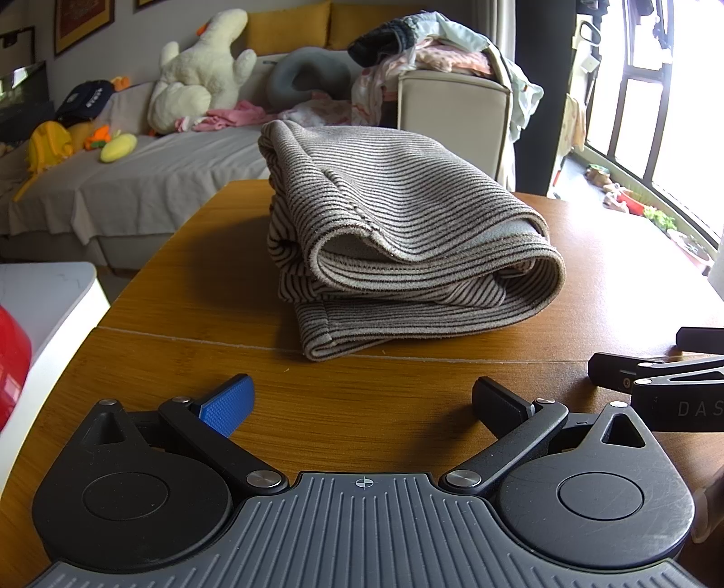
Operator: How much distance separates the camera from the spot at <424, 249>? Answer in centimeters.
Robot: Close to 16.5 cm.
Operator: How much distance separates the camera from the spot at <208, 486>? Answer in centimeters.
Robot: Close to 5.5 cm.
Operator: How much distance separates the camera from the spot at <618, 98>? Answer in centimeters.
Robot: Close to 213.2 cm.
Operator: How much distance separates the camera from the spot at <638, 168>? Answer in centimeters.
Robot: Close to 207.8 cm.
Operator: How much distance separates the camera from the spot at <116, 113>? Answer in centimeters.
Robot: Close to 120.5 cm.
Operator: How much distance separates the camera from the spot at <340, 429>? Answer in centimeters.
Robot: Close to 14.1 cm.
